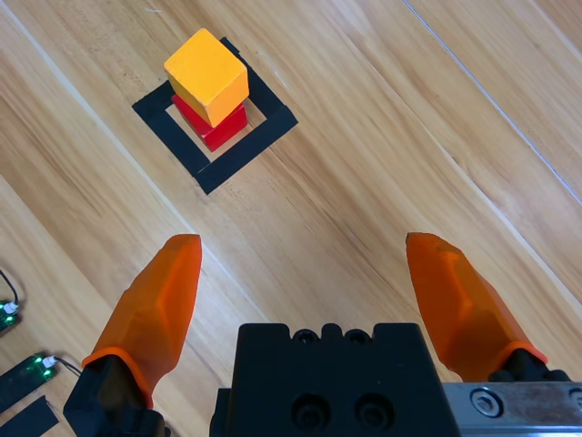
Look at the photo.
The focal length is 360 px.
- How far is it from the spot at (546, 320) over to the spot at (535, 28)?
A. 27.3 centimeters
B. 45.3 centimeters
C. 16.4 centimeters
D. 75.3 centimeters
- A
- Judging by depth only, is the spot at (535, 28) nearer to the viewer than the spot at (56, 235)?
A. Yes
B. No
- B
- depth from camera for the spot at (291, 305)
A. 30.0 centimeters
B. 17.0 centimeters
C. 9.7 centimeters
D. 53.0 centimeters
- A
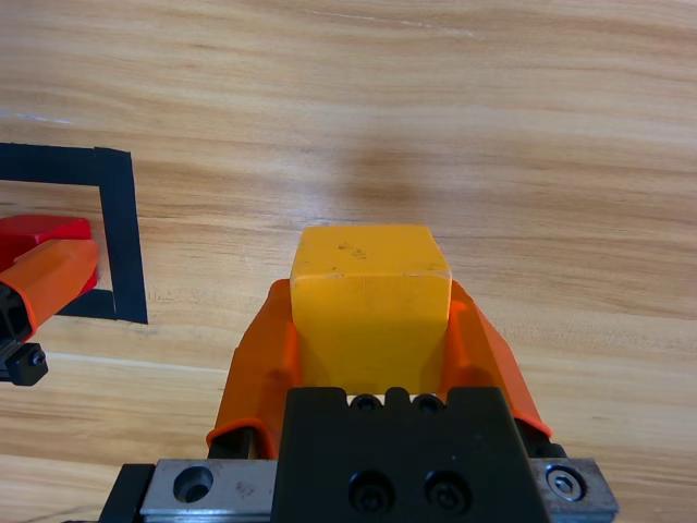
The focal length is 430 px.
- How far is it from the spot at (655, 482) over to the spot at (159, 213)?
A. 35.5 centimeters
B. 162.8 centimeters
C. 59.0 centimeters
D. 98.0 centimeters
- A
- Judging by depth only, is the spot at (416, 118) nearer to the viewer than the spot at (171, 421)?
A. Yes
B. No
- A
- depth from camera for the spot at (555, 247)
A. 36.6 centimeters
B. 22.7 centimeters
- B
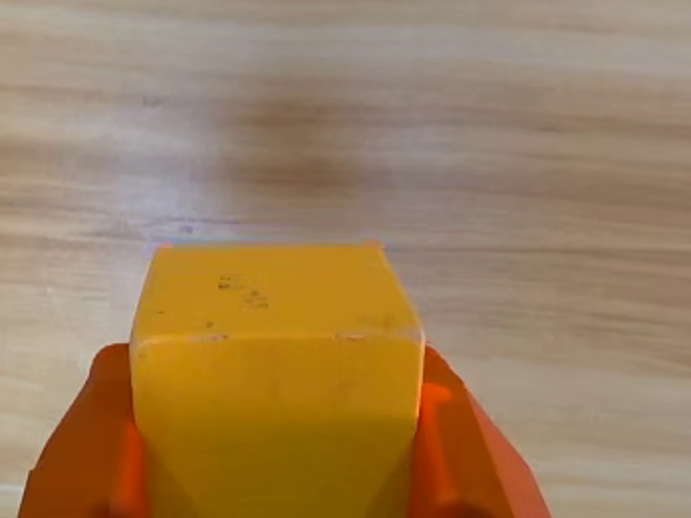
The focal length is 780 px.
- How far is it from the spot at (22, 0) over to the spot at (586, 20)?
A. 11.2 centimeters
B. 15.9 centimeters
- B
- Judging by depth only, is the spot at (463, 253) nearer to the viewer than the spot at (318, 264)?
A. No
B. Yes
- A
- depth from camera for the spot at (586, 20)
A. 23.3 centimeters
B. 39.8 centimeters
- A
